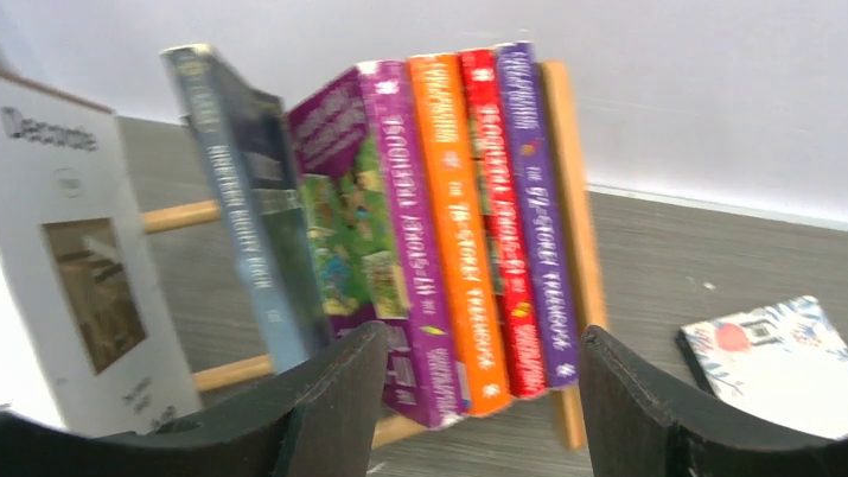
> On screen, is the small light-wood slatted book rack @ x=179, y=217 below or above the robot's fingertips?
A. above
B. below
A
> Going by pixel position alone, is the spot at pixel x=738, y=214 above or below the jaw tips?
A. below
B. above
B
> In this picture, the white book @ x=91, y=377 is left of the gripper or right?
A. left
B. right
A
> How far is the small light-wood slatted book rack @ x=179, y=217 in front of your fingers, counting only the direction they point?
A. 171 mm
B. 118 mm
A
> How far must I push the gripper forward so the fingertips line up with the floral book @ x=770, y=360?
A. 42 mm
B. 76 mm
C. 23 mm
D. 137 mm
D
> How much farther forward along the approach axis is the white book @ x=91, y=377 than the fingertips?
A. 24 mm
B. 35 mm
B
